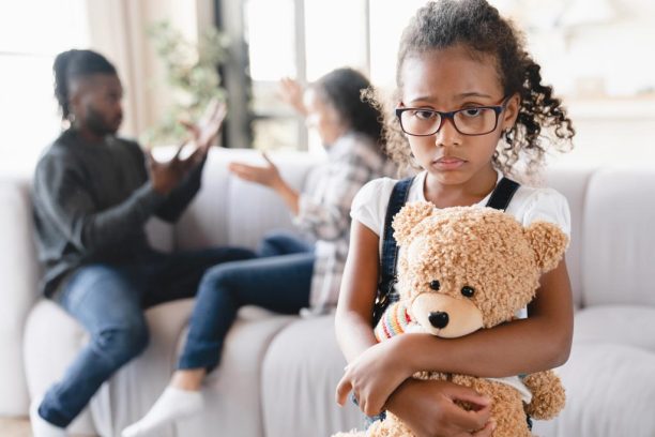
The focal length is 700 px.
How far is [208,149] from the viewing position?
2.23m

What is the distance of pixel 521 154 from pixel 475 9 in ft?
1.21

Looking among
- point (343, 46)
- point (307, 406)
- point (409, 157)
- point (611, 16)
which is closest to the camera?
point (409, 157)

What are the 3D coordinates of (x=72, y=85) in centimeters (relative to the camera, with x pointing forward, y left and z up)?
(218, 80, 42)

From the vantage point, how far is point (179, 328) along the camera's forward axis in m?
2.05

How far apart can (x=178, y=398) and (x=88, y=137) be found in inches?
36.7

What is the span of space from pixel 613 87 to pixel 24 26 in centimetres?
310

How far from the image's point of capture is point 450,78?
0.92 metres

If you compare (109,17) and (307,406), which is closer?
(307,406)

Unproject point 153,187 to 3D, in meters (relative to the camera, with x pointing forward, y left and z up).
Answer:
(2.08, 0.52, 0.09)

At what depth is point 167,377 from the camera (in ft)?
6.67

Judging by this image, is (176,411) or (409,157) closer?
(409,157)

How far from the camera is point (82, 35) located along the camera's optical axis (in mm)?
3840

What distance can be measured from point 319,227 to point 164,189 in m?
0.49

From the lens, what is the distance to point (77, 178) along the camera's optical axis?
215 cm

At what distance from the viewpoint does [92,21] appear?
388 centimetres

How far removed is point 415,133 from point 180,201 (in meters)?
1.59

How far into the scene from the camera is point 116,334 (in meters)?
1.94

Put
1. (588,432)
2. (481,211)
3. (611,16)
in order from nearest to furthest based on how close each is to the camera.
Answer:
(481,211)
(588,432)
(611,16)

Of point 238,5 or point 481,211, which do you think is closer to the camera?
point 481,211

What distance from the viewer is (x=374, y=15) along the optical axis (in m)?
4.14

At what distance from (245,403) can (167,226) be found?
1.00 metres

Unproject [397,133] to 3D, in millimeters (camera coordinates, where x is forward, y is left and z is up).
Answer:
(1175, -118, 144)
